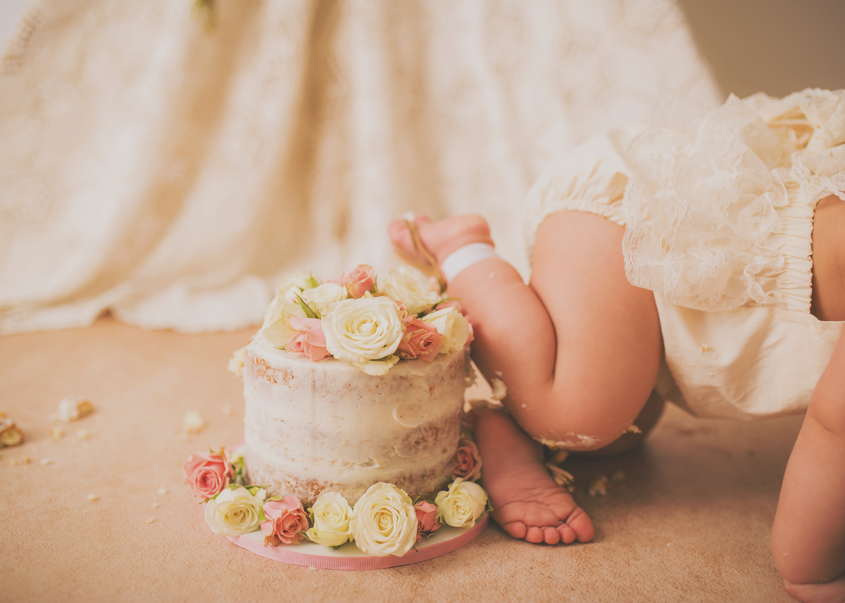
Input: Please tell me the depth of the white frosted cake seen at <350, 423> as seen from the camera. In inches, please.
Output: 16.6 in
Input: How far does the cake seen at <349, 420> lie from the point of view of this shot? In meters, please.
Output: 0.421 m
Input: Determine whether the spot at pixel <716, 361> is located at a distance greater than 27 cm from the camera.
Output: yes
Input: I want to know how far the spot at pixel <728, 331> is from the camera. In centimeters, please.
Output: 46.2 cm
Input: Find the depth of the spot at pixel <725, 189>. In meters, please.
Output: 0.452 m
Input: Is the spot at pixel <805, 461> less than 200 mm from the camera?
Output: no
